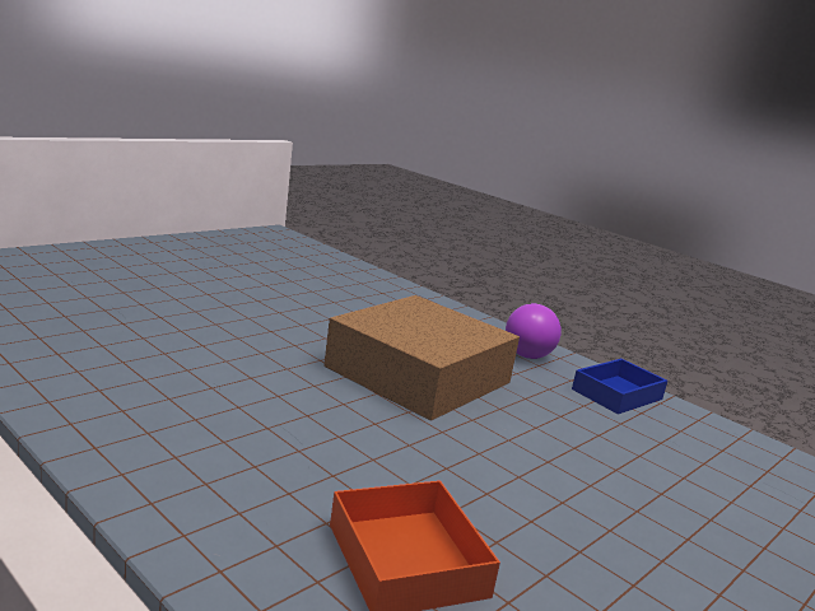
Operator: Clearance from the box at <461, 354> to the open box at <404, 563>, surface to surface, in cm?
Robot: ~15 cm
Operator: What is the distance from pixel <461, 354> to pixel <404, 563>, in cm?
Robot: ~27 cm
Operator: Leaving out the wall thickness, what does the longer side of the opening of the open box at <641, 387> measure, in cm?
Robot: ~8 cm
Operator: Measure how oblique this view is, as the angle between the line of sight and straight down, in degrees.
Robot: ~71°
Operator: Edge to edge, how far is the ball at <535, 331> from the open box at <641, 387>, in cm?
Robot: ~5 cm
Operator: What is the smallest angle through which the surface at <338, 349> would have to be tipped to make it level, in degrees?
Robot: ~90°
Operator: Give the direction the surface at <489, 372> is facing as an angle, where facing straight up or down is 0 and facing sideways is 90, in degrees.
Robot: ~90°
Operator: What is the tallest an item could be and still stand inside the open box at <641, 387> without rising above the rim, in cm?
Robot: ~2 cm
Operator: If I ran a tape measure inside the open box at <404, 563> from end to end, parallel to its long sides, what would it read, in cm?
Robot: ~9 cm
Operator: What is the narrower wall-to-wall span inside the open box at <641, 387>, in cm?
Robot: ~6 cm
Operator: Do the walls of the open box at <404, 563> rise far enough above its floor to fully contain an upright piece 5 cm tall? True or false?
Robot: false
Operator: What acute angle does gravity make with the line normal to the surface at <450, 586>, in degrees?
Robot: ~90°
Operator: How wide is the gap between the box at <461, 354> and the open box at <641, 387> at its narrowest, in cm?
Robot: ~7 cm
